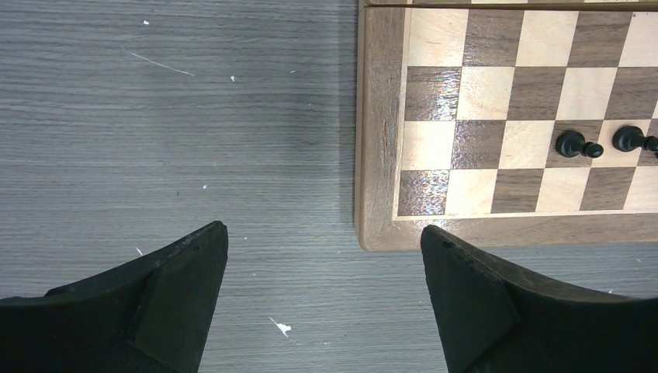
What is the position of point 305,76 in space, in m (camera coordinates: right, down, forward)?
(-0.014, -0.069, 0.206)

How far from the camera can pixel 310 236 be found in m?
0.241

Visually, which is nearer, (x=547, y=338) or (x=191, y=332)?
(x=547, y=338)

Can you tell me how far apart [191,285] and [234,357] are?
196mm

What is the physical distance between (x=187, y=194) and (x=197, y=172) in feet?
0.058

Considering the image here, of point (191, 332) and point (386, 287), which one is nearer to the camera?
point (191, 332)

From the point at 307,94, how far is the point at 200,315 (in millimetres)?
142

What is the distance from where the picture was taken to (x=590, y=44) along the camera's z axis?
0.606 feet

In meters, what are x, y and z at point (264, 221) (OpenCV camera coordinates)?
(-0.045, 0.023, 0.235)

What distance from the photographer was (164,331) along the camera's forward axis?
92 mm

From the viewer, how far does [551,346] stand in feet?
0.206

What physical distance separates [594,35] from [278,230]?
222 millimetres

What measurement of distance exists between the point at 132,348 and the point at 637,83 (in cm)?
27.2

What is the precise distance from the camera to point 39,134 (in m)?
0.207

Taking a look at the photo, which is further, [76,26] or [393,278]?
[393,278]

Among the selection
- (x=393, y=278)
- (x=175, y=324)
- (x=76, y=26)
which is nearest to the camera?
(x=175, y=324)

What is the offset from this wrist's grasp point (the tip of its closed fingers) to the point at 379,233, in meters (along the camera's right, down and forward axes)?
(0.035, 0.011, 0.066)

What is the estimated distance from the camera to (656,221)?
226 mm

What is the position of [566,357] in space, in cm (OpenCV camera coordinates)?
(4.3, 3.1, 6.0)

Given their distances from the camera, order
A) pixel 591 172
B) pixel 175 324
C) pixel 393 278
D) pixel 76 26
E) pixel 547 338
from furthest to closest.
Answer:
pixel 393 278 > pixel 591 172 > pixel 76 26 > pixel 175 324 > pixel 547 338

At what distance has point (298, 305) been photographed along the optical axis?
25.9cm

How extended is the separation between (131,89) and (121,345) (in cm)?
17.6

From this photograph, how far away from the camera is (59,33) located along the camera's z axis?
190 mm

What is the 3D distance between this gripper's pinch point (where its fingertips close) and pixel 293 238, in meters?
0.096

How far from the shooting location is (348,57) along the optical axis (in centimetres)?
20.4

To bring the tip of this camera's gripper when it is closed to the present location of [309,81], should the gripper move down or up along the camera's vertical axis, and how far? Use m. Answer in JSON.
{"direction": "up", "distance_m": 0.084}

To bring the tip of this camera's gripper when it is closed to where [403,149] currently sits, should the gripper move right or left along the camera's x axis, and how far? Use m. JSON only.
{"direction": "right", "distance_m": 0.046}
